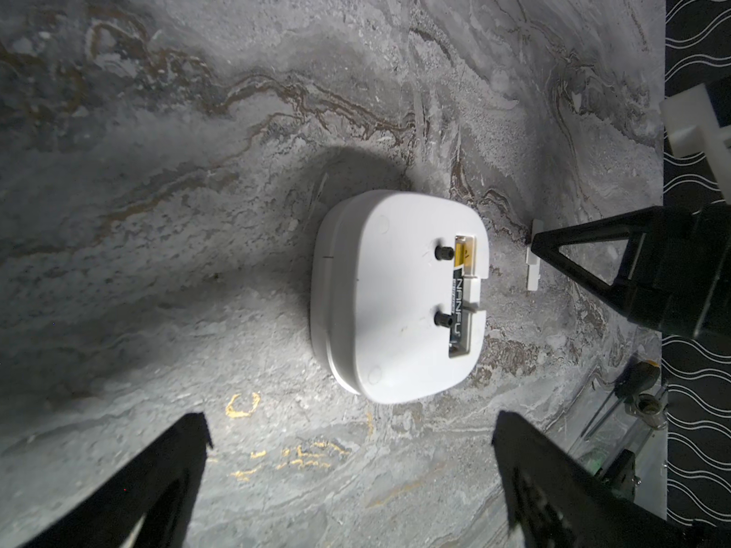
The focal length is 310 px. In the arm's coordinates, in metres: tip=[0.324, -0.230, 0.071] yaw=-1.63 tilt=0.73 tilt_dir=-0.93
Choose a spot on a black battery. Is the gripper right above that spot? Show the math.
Black battery: at (459, 304)
Going straight down, the gripper lands at: (282, 371)
Gap right in the picture ≈ 0.080 m
Gap up in the picture ≈ 0.027 m
Picture right, in the arm's axes = (cos(yaw), sin(yaw)) = (cos(-1.63), sin(-1.63)) = (-0.059, -0.998)
Picture up, in the arm's axes = (-sin(yaw), cos(yaw)) = (0.998, -0.059)
Move = gap right · picture right + gap up · picture up = 0.080 · (-0.059, -0.998) + 0.027 · (0.998, -0.059) = (0.022, -0.081) m
New position = tip + move = (0.324, -0.230) + (0.022, -0.081) = (0.346, -0.311) m
Distance to move = √(0.022² + (-0.081)²) = 0.084 m
Lined up (within 0.02 m)? 0.084 ≥ 0.02, so no
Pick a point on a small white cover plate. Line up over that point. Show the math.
Small white cover plate: at (532, 268)
Going straight down, the gripper lands at: (282, 371)
Gap right in the picture ≈ 0.223 m
Gap up in the picture ≈ 0.038 m
Picture right, in the arm's axes = (cos(yaw), sin(yaw)) = (cos(-1.63), sin(-1.63)) = (-0.059, -0.998)
Picture up, in the arm's axes = (-sin(yaw), cos(yaw)) = (0.998, -0.059)
Move = gap right · picture right + gap up · picture up = 0.223 · (-0.059, -0.998) + 0.038 · (0.998, -0.059) = (0.025, -0.225) m
New position = tip + move = (0.324, -0.230) + (0.025, -0.225) = (0.349, -0.455) m
Distance to move = √(0.025² + (-0.225)²) = 0.226 m
Lined up to begin with (within 0.02 m)? 0.226 ≥ 0.02, so no
